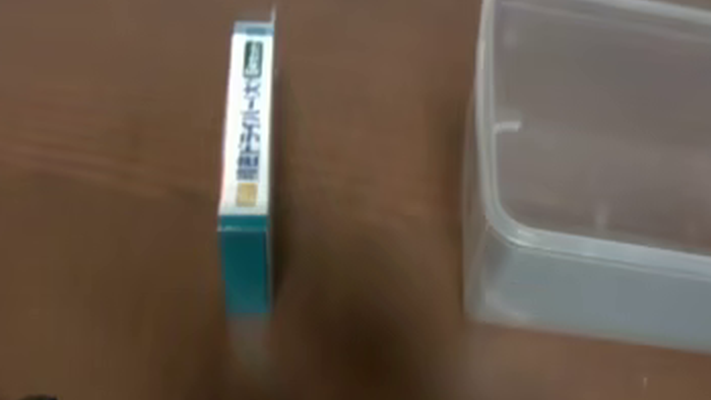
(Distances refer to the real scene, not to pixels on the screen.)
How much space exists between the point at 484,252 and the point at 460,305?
0.070 m

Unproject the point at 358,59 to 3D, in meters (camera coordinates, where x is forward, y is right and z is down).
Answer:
(0.461, 0.003, -0.098)

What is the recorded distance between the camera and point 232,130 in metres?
0.307

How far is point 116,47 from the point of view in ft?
1.458

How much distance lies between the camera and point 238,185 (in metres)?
0.290

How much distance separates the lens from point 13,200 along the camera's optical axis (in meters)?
0.367

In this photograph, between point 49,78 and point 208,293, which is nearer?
point 208,293

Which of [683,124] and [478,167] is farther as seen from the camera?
[683,124]

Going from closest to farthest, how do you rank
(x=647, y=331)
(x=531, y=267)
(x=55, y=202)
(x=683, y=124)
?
(x=531, y=267) < (x=647, y=331) < (x=55, y=202) < (x=683, y=124)

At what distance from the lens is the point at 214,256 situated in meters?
0.357

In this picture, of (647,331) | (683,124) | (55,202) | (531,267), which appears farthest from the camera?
(683,124)

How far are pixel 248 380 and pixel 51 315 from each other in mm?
99

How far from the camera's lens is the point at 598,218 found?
395mm

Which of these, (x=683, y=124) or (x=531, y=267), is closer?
(x=531, y=267)

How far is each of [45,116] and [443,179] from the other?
23.7cm

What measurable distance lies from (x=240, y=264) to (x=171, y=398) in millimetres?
71

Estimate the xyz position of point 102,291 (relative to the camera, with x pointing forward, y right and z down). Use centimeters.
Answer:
(34.0, -12.3, 4.5)

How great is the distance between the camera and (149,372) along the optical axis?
1.040ft

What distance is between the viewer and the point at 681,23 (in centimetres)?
35.7

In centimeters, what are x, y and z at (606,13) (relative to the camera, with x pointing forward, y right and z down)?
(35.8, 14.2, -10.6)

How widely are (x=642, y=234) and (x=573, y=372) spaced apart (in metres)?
0.109

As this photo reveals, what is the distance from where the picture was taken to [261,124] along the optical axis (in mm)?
311

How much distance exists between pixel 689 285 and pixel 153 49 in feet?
1.159
